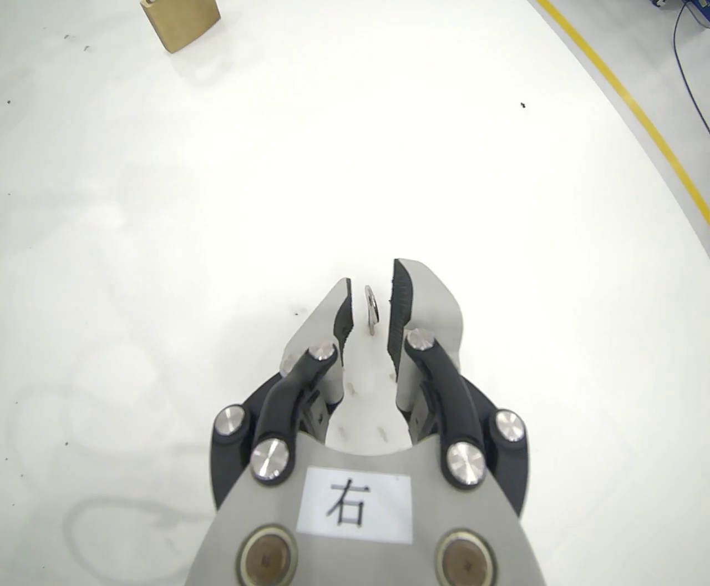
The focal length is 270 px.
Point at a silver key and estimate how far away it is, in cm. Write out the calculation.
Position in the image: (371, 308)
Edge pixels: (369, 285), (374, 330)
Size in the image = √((374 − 369)² + (330 − 285)²) = 45 px
Actual size ≈ 2.5 cm
Depth = focal length × actual size ÷ size in the image = 270 × 2.5 ÷ 45 = 15.0 cm
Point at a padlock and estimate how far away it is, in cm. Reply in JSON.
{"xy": [181, 25], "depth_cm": 14.8}
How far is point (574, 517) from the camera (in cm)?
14.2
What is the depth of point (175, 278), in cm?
14.0
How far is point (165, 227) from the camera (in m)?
0.143
